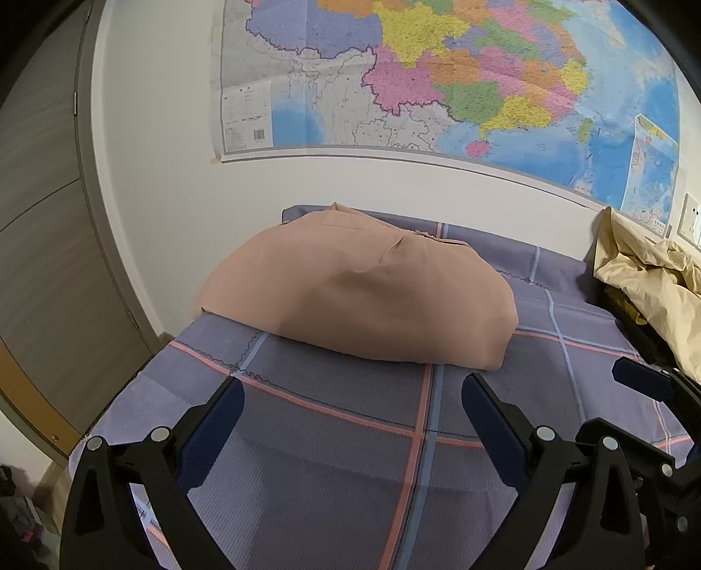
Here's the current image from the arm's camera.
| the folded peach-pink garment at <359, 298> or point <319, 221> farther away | Point <319, 221> |
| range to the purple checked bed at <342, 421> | 184mm |
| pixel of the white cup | Not found |
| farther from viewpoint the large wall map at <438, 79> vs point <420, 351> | The large wall map at <438, 79> |
